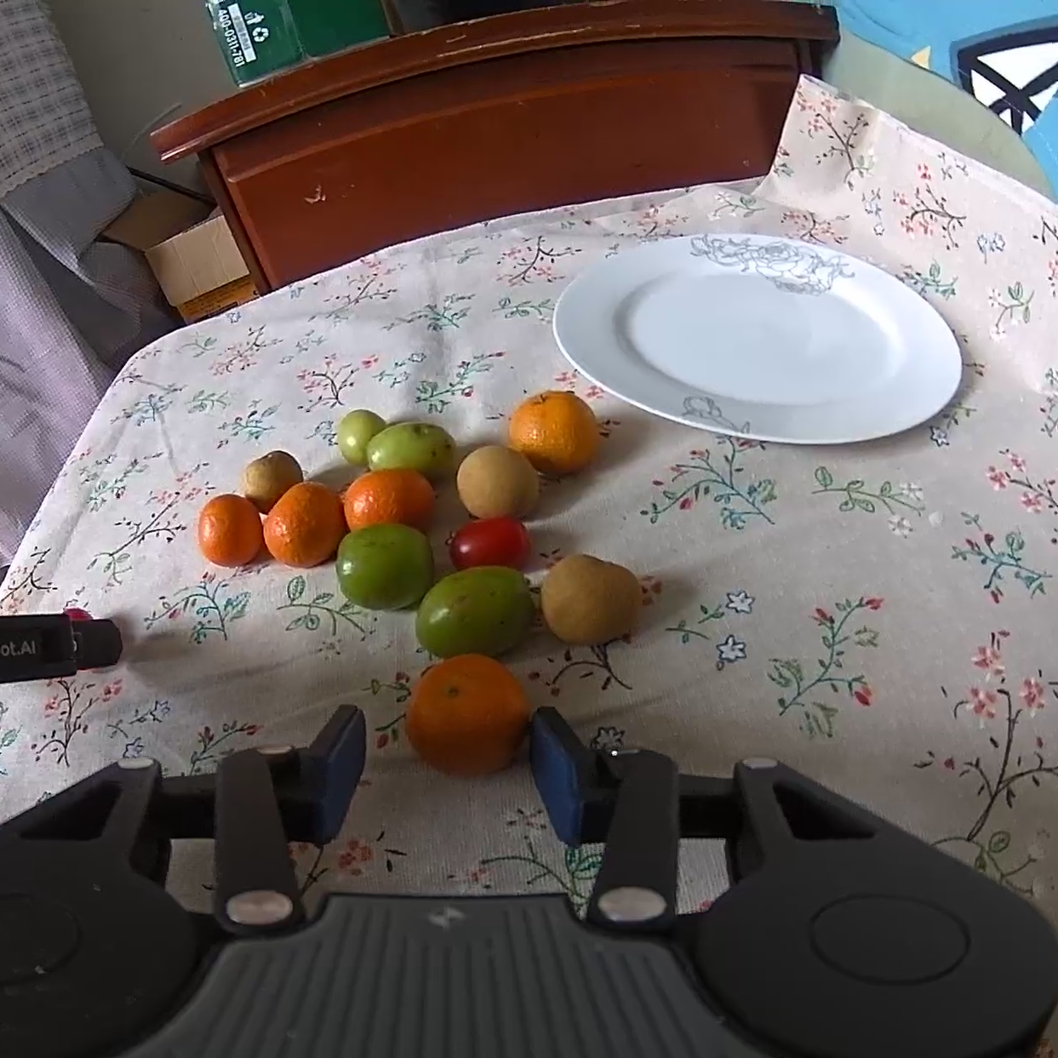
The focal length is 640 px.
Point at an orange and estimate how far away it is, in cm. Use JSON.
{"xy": [469, 708], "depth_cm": 15.6}
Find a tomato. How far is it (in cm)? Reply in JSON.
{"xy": [488, 540], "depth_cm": 20.6}
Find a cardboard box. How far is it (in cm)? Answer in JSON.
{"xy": [185, 240], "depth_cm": 51.9}
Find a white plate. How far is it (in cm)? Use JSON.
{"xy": [757, 335], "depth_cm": 26.2}
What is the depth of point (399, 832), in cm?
16.0
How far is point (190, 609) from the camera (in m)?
0.243
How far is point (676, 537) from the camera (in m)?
0.204
